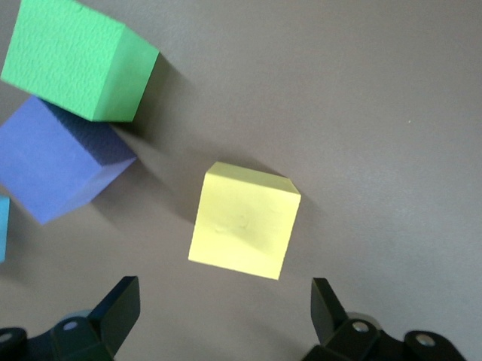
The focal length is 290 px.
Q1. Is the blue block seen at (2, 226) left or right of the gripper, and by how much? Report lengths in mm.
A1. 199mm left

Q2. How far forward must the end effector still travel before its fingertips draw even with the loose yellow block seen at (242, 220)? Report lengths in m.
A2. 0.03m

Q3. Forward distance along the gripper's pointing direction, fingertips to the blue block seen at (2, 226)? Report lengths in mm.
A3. 89mm

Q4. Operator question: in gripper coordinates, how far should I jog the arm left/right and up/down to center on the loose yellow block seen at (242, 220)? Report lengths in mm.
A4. 10mm right; 36mm up

